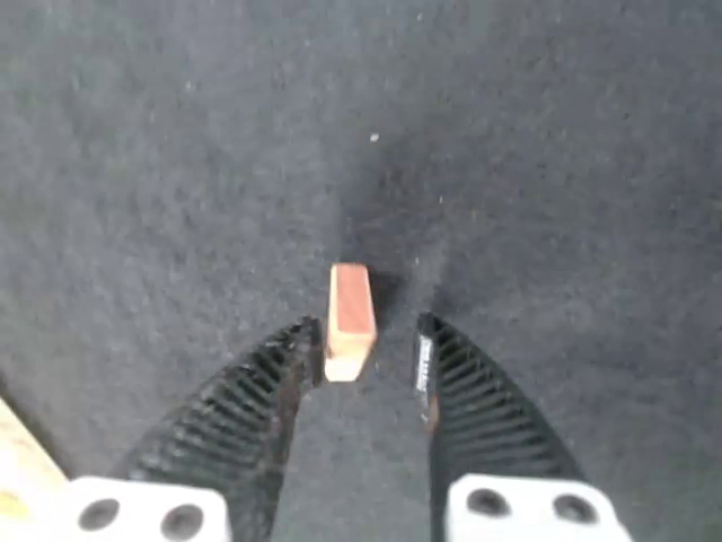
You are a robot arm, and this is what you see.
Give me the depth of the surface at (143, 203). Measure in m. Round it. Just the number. 0.12
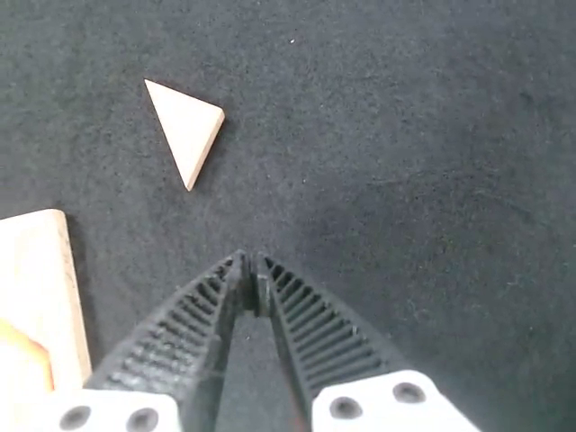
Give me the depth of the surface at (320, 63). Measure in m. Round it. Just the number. 0.17
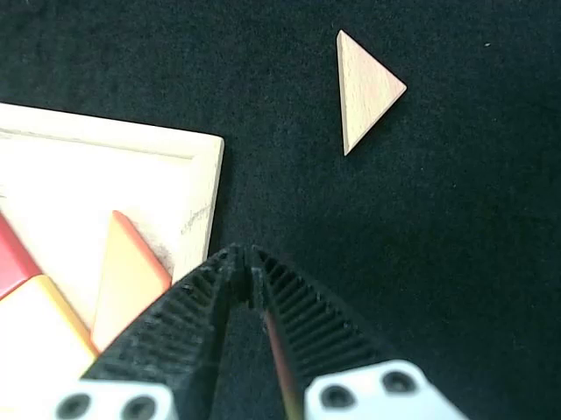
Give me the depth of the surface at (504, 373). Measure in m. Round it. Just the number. 0.16
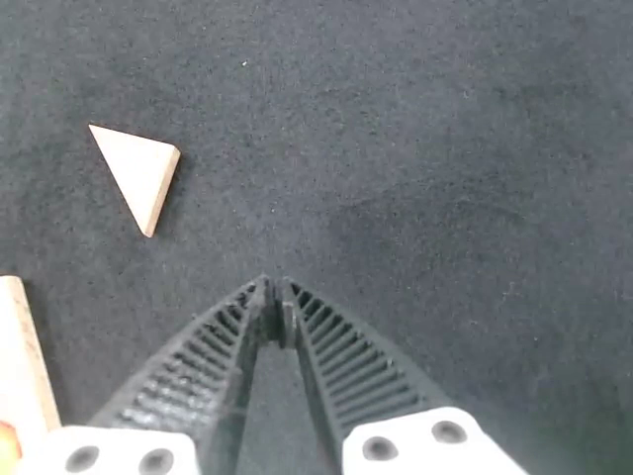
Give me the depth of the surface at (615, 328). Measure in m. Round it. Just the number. 0.15
